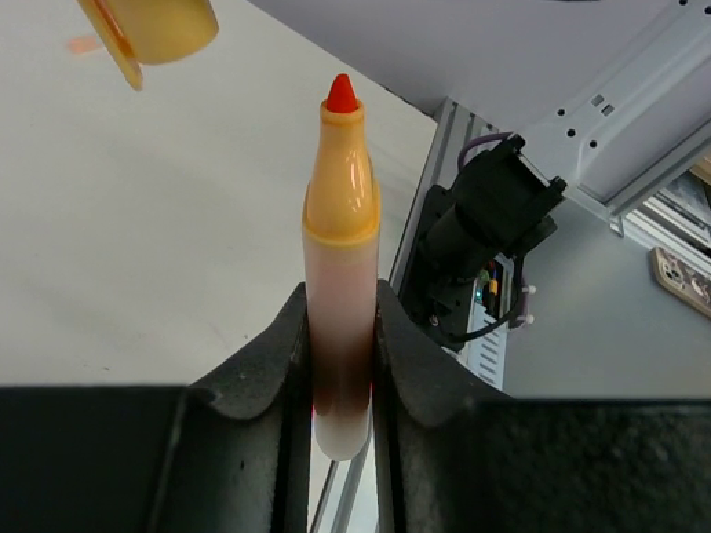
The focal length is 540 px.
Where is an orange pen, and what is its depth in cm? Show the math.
Pixel: (342, 265)
Edges: (305, 267), (376, 267)
Size in pixels = 376 - 305 = 71 px
True size ~ 1.4 cm
Distance = focal length * true size / size in pixels = 540 * 1.4 / 71 = 10.6 cm
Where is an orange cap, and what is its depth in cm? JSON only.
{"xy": [160, 24], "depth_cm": 7.8}
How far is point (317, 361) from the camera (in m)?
0.119
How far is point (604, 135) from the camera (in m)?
0.402
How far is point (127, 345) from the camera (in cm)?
35.2
